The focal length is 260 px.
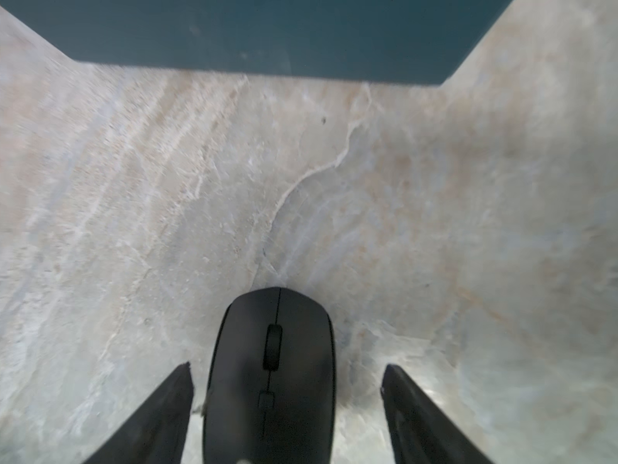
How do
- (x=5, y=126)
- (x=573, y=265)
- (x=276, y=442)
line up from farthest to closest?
1. (x=5, y=126)
2. (x=573, y=265)
3. (x=276, y=442)

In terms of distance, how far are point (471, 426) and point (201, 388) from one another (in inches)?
5.39

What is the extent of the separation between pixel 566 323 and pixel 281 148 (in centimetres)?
16.2

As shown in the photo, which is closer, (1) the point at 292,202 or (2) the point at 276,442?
(2) the point at 276,442

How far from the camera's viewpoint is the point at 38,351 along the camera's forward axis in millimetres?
144

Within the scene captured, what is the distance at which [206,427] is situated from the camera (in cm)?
10.8

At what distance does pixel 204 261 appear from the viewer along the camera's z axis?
142mm

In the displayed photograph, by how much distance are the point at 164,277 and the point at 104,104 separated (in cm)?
10.7

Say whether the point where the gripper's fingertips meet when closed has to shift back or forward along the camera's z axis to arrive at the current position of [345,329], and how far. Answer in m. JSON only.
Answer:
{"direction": "forward", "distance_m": 0.041}

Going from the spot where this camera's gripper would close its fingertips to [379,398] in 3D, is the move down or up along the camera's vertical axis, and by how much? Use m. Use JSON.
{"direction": "down", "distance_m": 0.027}

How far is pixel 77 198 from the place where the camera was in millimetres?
149

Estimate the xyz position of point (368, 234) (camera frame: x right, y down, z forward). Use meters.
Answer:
(0.031, 0.001, 0.138)

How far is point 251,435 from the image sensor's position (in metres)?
0.104

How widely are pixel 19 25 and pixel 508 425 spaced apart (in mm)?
353

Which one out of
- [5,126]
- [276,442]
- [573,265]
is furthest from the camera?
[5,126]

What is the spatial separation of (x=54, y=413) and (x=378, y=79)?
0.251 m

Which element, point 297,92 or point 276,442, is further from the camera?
point 297,92

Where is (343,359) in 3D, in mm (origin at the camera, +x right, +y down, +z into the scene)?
(17, 61, 135)

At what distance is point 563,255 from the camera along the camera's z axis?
133mm

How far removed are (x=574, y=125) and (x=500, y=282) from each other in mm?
82

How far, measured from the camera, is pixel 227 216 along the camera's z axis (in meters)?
0.143

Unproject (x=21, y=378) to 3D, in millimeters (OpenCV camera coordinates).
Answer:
(-171, 81, 144)

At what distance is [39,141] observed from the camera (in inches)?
6.05

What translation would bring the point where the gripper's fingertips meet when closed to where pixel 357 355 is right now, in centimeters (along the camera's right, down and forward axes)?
(2.9, 0.8, 3.9)

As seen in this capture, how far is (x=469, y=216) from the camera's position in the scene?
0.448 feet

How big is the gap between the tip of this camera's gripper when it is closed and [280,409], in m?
0.022
